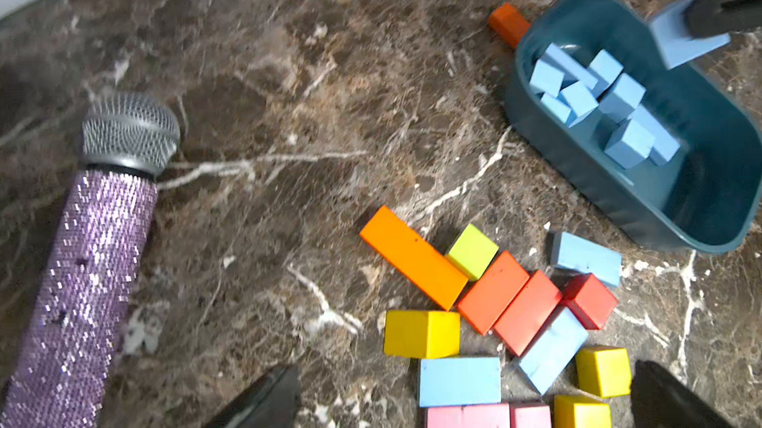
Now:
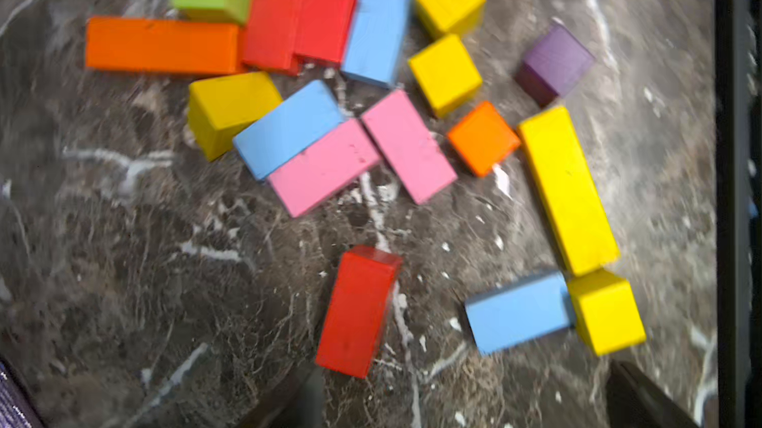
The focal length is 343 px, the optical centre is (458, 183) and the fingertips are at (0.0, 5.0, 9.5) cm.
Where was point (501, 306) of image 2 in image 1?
out of view
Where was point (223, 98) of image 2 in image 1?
[438, 331]
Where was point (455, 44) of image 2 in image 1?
[605, 412]
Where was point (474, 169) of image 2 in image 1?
out of view
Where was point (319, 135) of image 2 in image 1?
[481, 401]
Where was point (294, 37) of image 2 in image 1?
[498, 315]
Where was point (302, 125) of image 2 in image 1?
[473, 385]
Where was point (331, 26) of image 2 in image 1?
[524, 324]
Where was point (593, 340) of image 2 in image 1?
out of view
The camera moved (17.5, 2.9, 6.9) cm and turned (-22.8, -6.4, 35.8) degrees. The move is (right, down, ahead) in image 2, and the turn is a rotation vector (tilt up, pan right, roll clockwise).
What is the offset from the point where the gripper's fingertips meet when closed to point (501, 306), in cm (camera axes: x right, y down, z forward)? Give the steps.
In image 1: out of view, so can't triangulate
Depth by eye ≈ 19.6 cm
Right of the camera ≈ 2.5 cm
Down from the camera ≈ 6.6 cm
From the fingertips = (right, down, depth) − fingertips = (2.5, 6.6, 19.6) − (0.0, 5.0, 9.5) = (2.5, 1.6, 10.1) cm
Between the fingers? no
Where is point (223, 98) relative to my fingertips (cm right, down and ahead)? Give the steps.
In image 1: (438, 331)
Lens distortion: small
Without the rotation = (438, 331) rotated by (22.8, 6.4, -35.8) degrees = (519, 169)
Disparity in x = 519 − 223 = 296 px
Pixels from centre = 519 − 458 = 61 px
Depth = (focal length × move right − pixels from centre × move ahead) ÷ disparity = (343 × 17.5 − 61 × 6.9) ÷ 296 = (6002.5 − 420.9) ÷ 296 = 5581.6 ÷ 296 = 18.9 cm
Right of the camera ≈ -12.9 cm
Down from the camera ≈ -4.4 cm
From the fingertips = (right, down, depth) − fingertips = (-12.9, -4.4, 18.9) − (0.0, 5.0, 9.5) = (-12.9, -9.4, 9.4) cm
Between the fingers? no
